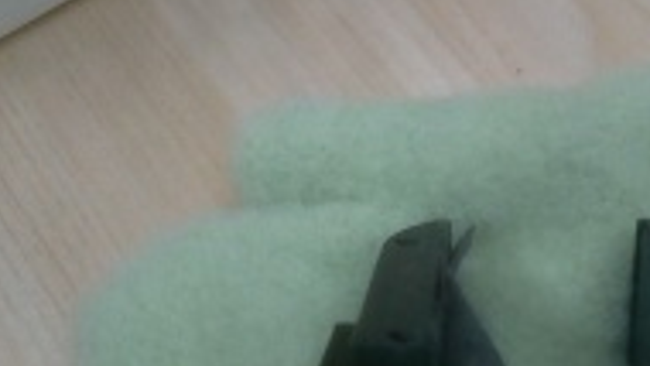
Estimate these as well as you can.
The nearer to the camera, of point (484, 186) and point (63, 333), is point (484, 186).
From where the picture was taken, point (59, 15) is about 15.9 cm away.
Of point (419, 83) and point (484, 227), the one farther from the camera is point (419, 83).
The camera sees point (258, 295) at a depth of 10.7 cm.
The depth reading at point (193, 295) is 11.2 cm.
